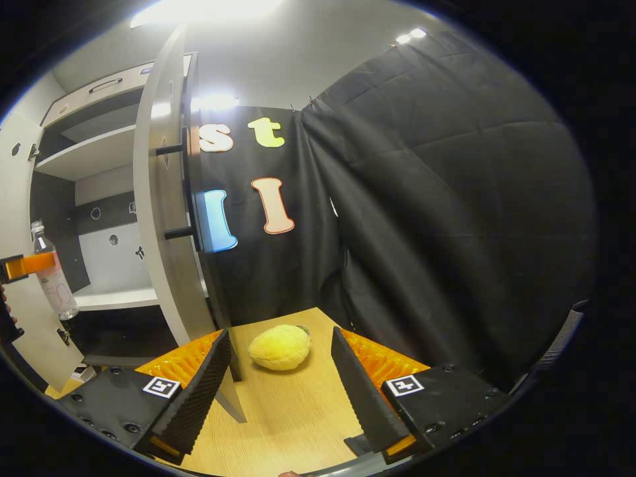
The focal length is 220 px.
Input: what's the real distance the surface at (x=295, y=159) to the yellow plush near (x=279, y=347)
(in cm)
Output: 104.7 cm.
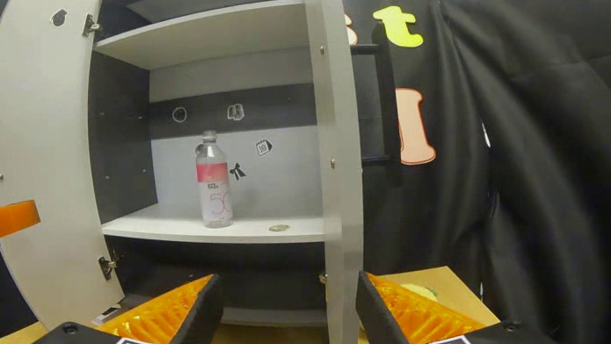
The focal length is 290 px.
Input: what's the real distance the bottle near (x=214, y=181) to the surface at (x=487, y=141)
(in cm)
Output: 96.9 cm.
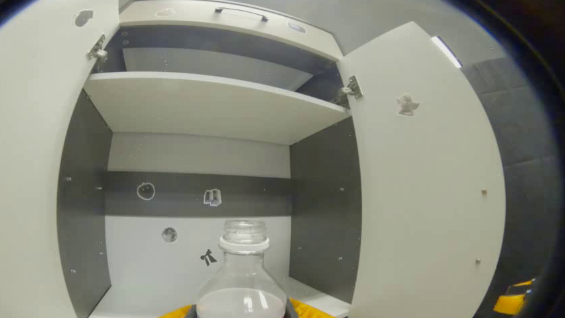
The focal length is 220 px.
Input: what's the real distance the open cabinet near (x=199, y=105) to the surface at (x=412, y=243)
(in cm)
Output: 43.4 cm.
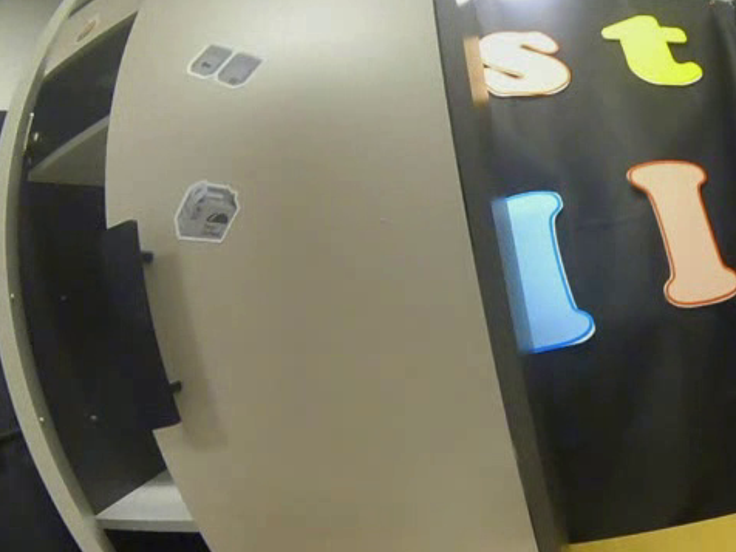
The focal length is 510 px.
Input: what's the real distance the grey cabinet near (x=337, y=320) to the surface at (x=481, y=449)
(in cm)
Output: 13.0 cm.
